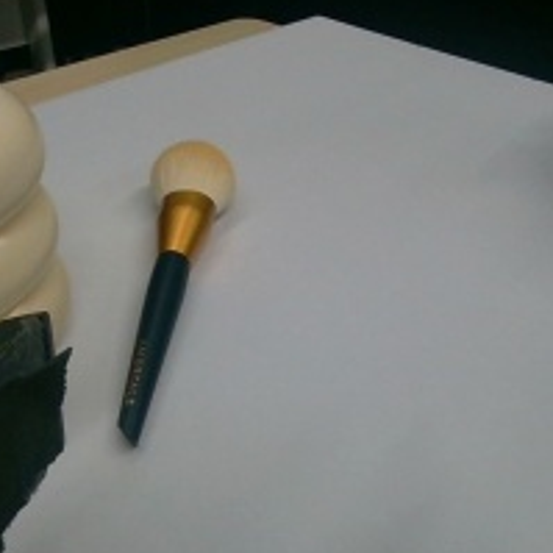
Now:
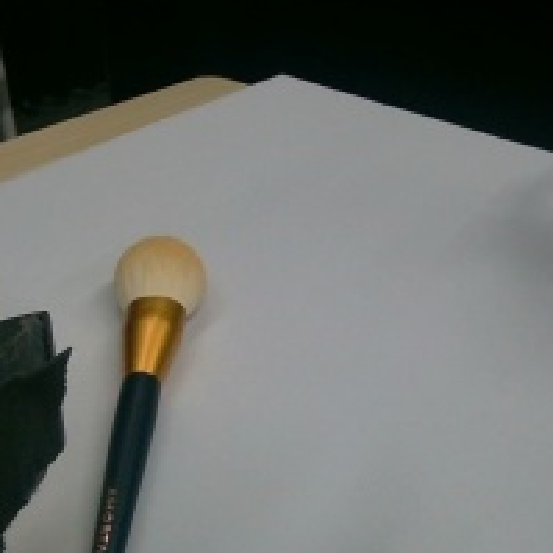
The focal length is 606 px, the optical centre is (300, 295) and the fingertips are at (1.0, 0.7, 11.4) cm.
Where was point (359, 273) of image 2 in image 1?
[383, 190]
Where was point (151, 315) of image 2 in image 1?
[184, 205]
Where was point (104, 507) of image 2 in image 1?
[136, 353]
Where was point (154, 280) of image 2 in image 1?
[187, 176]
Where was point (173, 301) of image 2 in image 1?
[204, 195]
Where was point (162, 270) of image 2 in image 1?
[195, 168]
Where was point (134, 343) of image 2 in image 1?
[168, 227]
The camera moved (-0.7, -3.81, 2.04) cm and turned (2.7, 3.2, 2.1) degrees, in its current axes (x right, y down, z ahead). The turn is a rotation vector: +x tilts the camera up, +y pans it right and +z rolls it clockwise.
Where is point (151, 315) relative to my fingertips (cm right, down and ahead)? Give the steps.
Match in image 1: (184, 205)
Lens distortion: small
Without the rotation = (184, 205) rotated by (-2.7, -3.2, -2.1) degrees = (147, 238)
Shift in y = 238 - 315 = -77 px
Pixels from centre = 238 - 295 = -57 px
Depth = (focal length × move down - pixels from centre × move ahead) / shift = (606 × (-3.81) - (-57) × 2.04) / (-77) = (-2308.86 - (-116.28)) / (-77) = -2192.58 / (-77) = 28.5 cm
Right of the camera = (x - centre x) × depth / focal length = (151 - 300) × 28.5 / 606 = -7.0 cm
Down from the camera = (y - centre y) × depth / focal length = (315 - 295) × 28.5 / 606 = 0.9 cm
From the fingertips = (right, down, depth) - fingertips = (-7.0, 0.9, 28.5) - (1.0, 0.7, 11.4) = (-8.0, 0.2, 17.1) cm
Between the fingers? no
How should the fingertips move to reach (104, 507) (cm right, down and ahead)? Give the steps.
Match in image 1: (136, 353)
Lens distortion: small
Without the rotation = (136, 353) rotated by (-2.7, -3.2, -2.1) degrees = (101, 390)
Shift in y = 390 - 507 = -117 px
Pixels from centre = 390 - 295 = 95 px
Depth = (focal length × move down - pixels from centre × move ahead) / shift = (606 × (-3.81) - 95 × 2.04) / (-117) = (-2308.86 - 193.8) / (-117) = -2502.66 / (-117) = 21.4 cm
Right of the camera = (x - centre x) × depth / focal length = (104 - 300) × 21.4 / 606 = -6.9 cm
Down from the camera = (y - centre y) × depth / focal length = (507 - 295) × 21.4 / 606 = 7.5 cm
From the fingertips = (right, down, depth) - fingertips = (-6.9, 7.5, 21.4) - (1.0, 0.7, 11.4) = (-7.9, 6.8, 10.0) cm
Between the fingers? no
